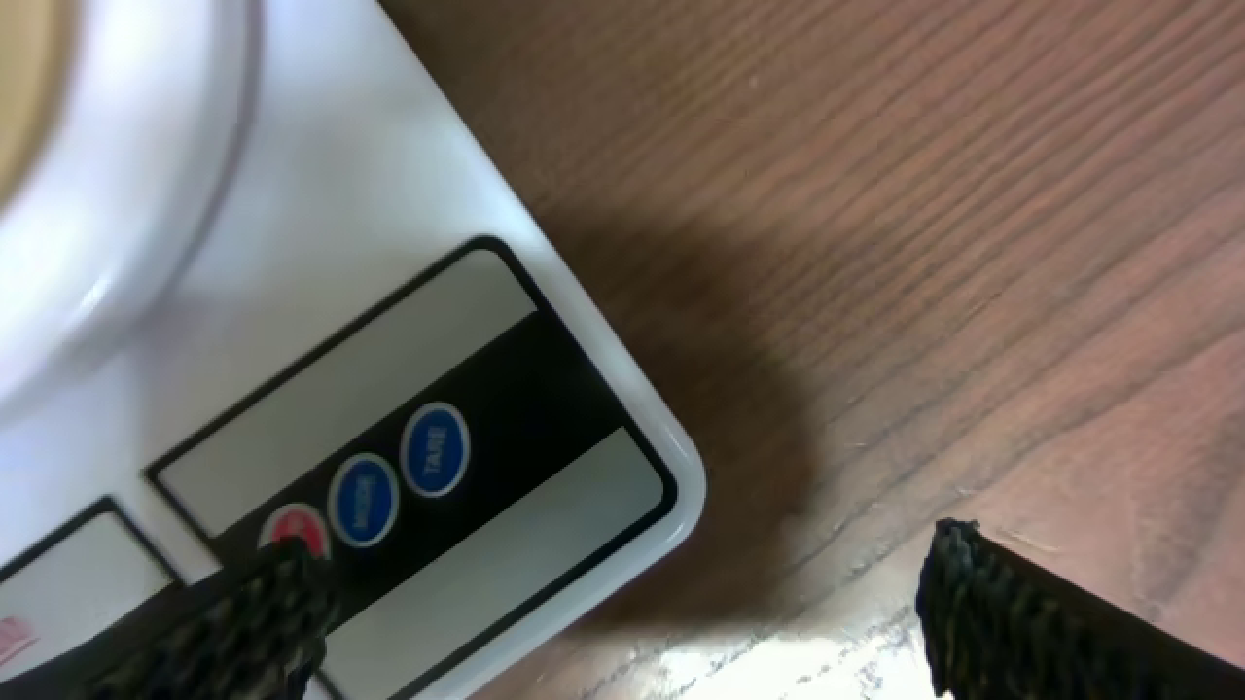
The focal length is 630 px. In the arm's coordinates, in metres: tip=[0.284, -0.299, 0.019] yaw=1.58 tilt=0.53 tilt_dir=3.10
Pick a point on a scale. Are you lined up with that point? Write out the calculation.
Scale: pixel (374, 395)
Going straight down, the gripper lands at: (619, 555)
Gap right in the image ≈ -0.040 m
Gap up in the image ≈ 0.026 m
Image right, in the arm's axes = (cos(yaw), sin(yaw)) = (cos(1.58), sin(1.58)) = (-0.009, 1.000)
Image up, in the arm's axes = (-sin(yaw), cos(yaw)) = (-1.000, -0.009)
Move = gap right × image right + gap up × image up = -0.040 × (-0.009, 1.000) + 0.026 × (-1.000, -0.009) = (-0.026, -0.040) m
New position = tip + move = (0.284, -0.299) + (-0.026, -0.040) = (0.258, -0.339) m
Length of the move = √((-0.026)² + (-0.040)²) = 0.048 m
Lined up (within 0.02 m)? 0.048 ≥ 0.02, so no
